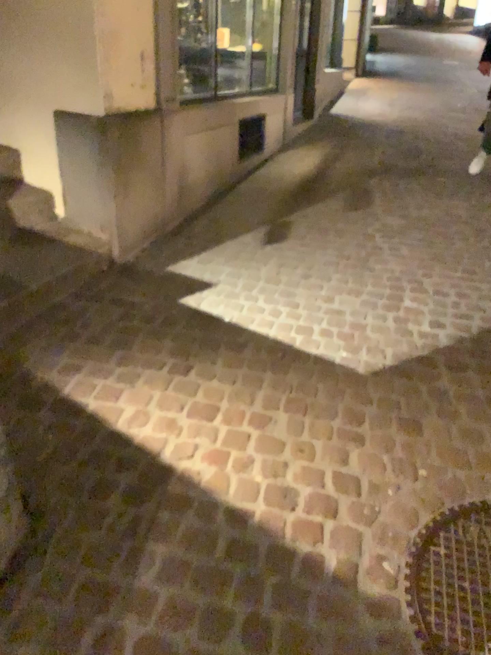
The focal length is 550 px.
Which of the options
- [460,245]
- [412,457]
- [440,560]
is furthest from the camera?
[460,245]

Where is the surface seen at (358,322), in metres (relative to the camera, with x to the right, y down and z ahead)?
(0.52, 0.01, 2.50)

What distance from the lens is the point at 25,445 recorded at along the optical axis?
1.72 metres

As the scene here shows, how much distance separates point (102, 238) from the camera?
2.97m

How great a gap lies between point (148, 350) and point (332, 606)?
1223mm

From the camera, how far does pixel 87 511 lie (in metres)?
1.53

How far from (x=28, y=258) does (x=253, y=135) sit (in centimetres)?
274

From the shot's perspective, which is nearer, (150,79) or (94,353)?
(94,353)

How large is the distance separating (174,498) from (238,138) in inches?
141

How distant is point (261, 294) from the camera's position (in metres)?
2.71

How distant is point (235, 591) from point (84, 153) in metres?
2.26

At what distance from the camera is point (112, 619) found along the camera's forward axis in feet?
4.21

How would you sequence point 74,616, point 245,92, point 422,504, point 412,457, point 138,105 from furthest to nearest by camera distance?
point 245,92 > point 138,105 > point 412,457 > point 422,504 > point 74,616

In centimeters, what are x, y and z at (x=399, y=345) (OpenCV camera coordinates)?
(66, 11, 235)

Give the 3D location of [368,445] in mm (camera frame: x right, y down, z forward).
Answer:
(408, 411, 1816)

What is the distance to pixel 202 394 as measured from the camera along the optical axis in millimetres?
2004

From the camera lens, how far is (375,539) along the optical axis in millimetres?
1497

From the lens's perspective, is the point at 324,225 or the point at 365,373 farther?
the point at 324,225

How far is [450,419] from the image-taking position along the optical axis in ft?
6.40

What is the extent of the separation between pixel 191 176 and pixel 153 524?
2.70m

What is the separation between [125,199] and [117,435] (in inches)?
62.7

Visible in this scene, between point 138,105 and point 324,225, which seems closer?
point 138,105

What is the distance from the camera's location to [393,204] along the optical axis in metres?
4.00
